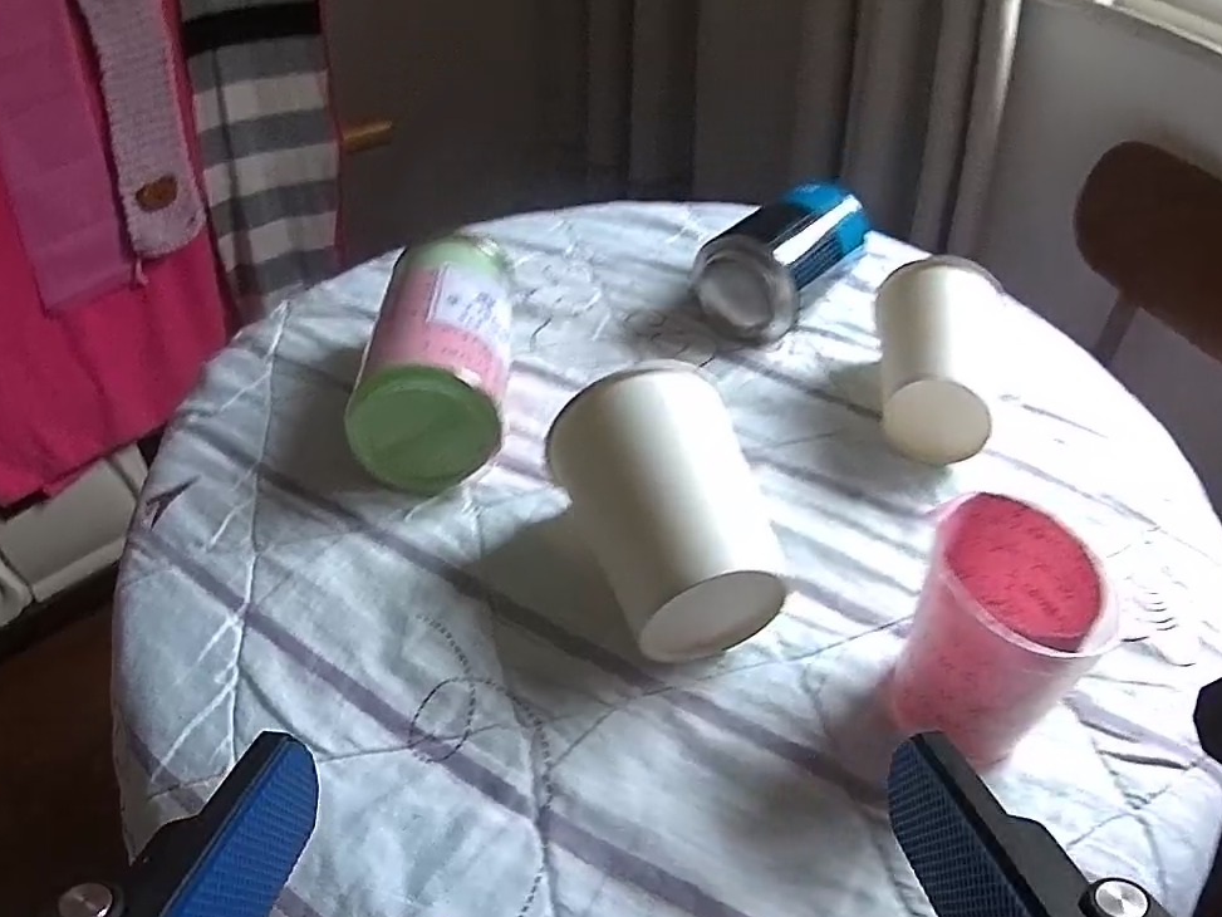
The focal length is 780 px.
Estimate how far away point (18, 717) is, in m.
0.984
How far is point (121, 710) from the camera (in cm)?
25.1
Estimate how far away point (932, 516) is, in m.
0.308
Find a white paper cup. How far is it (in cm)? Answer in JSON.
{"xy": [646, 455], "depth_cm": 25.3}
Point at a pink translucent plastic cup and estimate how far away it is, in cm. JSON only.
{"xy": [1022, 574], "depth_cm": 22.9}
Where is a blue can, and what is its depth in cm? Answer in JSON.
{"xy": [756, 274], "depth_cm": 37.8}
